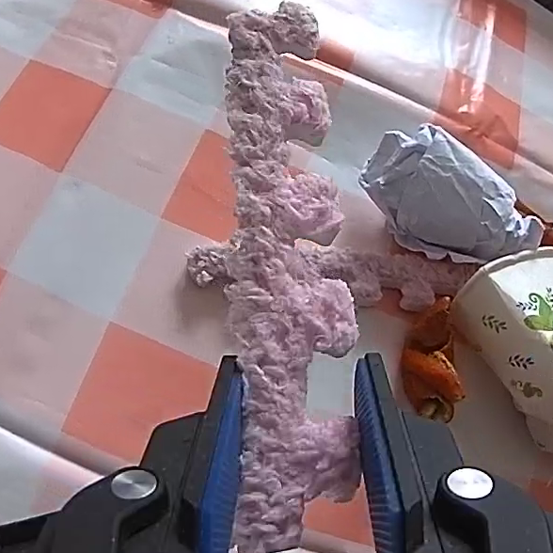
- Assuming the lens faces north, is the paper cup east or west of the pink fuzzy strip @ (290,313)?
- east
- From the camera's view, which way should the paper cup be slid if it is meant to get closer to the pink fuzzy strip sideways: left or right?
- left
- If the camera may only move in a straight line, which of the pink fuzzy strip or the paper cup is the longer trip to bump?
- the paper cup
- If pixel rows were numbered from the bottom of the photo upward, which of the white tissue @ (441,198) or the paper cup would sit on a higher-numbered row?
- the white tissue
